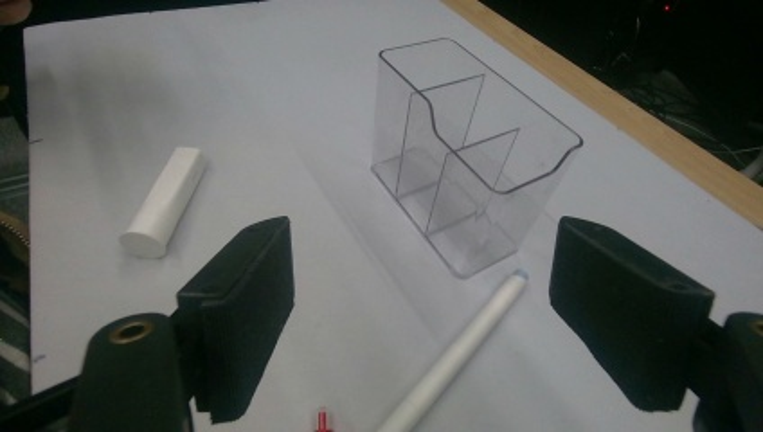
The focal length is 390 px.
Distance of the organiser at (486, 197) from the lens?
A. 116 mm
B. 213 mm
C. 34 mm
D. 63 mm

B

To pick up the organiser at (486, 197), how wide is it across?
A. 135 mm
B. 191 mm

A

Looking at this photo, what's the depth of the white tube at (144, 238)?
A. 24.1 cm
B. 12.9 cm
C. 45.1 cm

A

